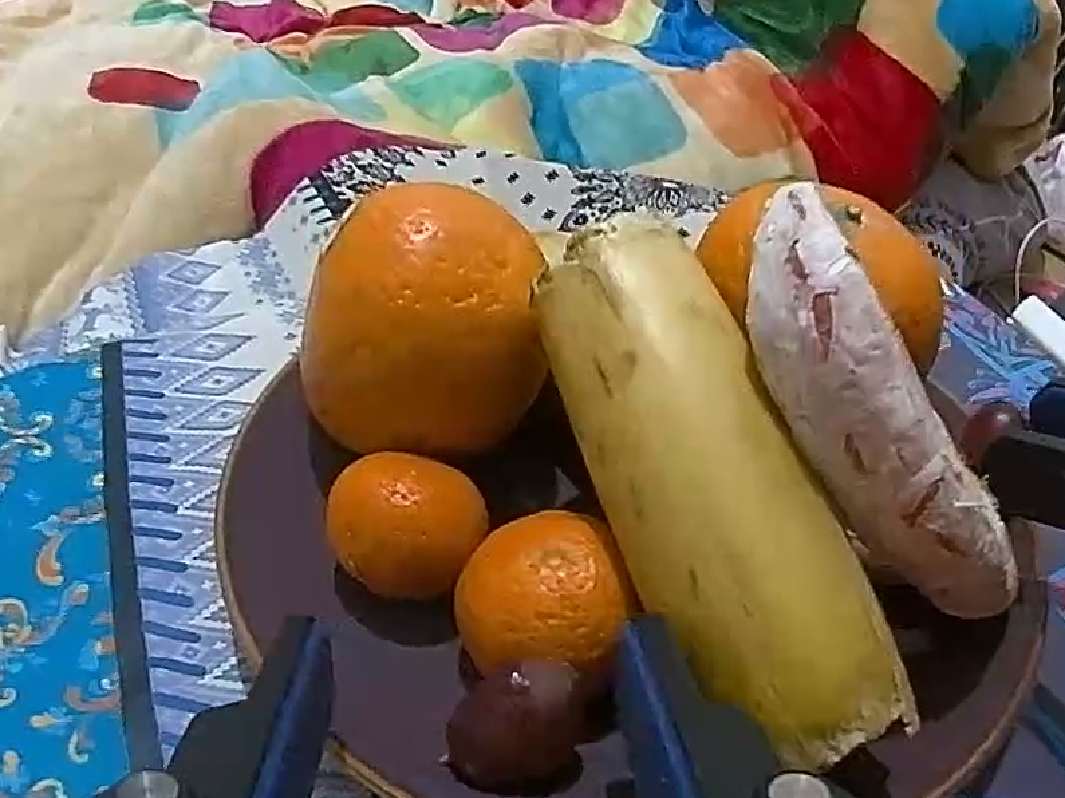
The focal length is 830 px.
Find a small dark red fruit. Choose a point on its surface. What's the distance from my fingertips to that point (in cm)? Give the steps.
Where the fingertips would meet: at (475, 643), depth ≈ 13.1 cm
Small dark red fruit: at (516, 725), depth ≈ 13.0 cm
Ahead = object depth − fingertip depth = 13.0 − 13.1 = -0.1 cm
Right of the fingertips ≈ 0.7 cm
Down from the fingertips ≈ 1.4 cm
Total distance = √(ahead² + right² + down²) = √((-0.1)² + 0.7² + 1.4²) = 1.6 cm
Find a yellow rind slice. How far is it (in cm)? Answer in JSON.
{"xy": [710, 490], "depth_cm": 12.6}
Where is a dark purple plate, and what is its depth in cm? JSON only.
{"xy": [261, 557], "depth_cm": 16.8}
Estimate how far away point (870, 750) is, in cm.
13.5
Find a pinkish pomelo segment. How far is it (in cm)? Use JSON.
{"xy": [871, 423], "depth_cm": 11.8}
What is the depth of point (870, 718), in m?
0.108
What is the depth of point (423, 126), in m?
0.498
